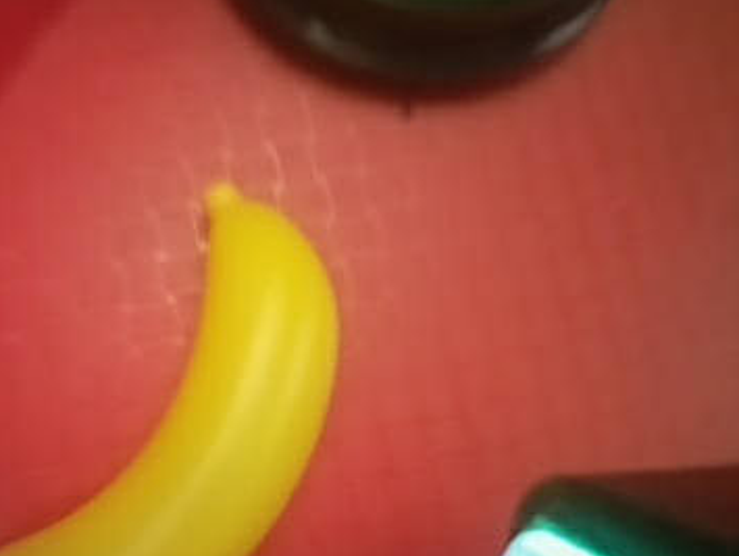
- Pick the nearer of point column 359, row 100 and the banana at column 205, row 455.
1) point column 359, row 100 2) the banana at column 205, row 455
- 2
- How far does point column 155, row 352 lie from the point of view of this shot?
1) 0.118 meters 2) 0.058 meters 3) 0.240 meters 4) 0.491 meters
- 1
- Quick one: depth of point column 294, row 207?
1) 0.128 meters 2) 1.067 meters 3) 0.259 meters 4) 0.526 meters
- 1
